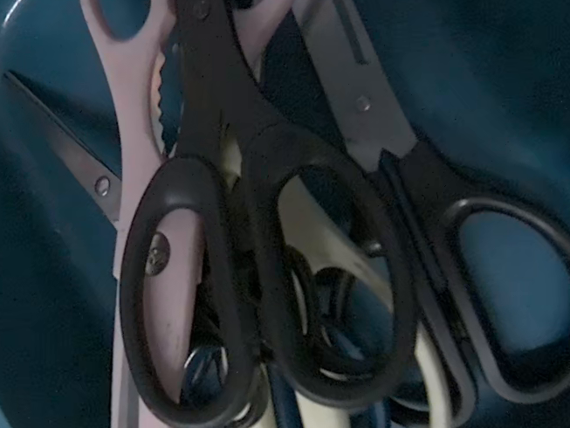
Q1. is the camera less than 10 inches away from the point at <198, 270>
A) No B) Yes
A1. B) Yes

Q2. Estimate the camera's range to the point at <544, 93>.
A) 7 inches B) 2 inches C) 5 inches D) 3 inches
A2. A) 7 inches

Q3. Does the point at <429, 152> sit beyond the 10 inches mark from the camera?
A) No B) Yes
A3. A) No

Q4. Could you estimate how far the point at <172, 23> is from the camera?
A) 7 inches B) 2 inches C) 4 inches
A4. A) 7 inches

Q5. I want to know how far the point at <164, 195> is from the camera.
A) 10 inches B) 6 inches
A5. B) 6 inches

Q6. How far does the point at <290, 393> lie from the point of view of this shot?
A) 7 inches B) 4 inches
A6. A) 7 inches

Q7. What is the direct line distance between the point at <544, 93> and the point at <429, 152>?
A) 1 inch B) 2 inches
A7. A) 1 inch

